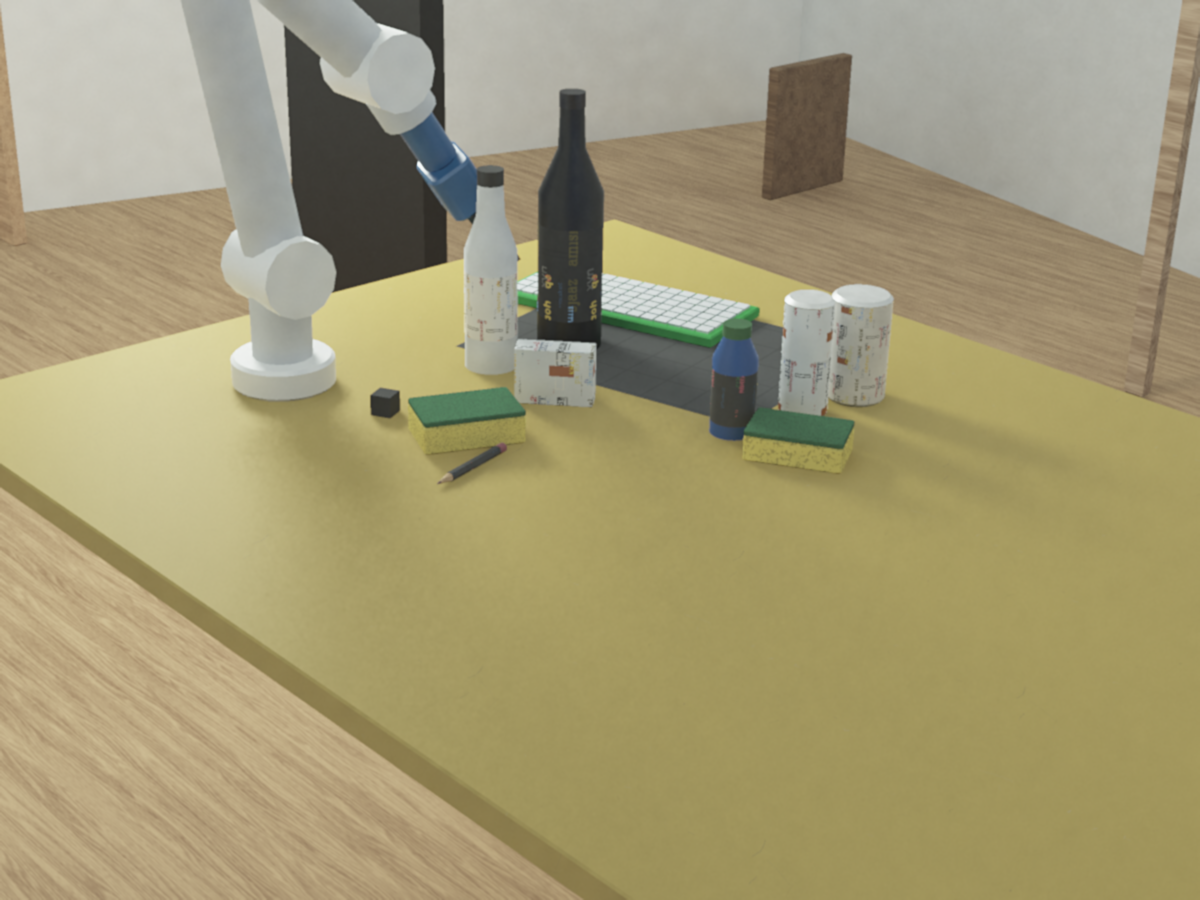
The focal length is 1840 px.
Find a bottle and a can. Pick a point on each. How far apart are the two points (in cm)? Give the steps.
Bottle: pixel (490, 280), depth ≈ 203.5 cm
Can: pixel (806, 352), depth ≈ 194.2 cm
Gap across the image ≈ 35.0 cm
Depth gap = 203.5 - 194.2 = 9.3 cm
Straight-line distance = sqrt(gap across the image^2 + depth gap^2) = sqrt(35.0^2 + 9.3^2) = 36.2 cm
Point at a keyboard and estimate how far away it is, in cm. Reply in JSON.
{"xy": [657, 309], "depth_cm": 223.9}
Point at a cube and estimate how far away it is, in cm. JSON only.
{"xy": [385, 402], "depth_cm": 195.7}
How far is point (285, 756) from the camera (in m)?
2.728
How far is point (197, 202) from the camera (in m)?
5.259
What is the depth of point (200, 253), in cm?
484.5
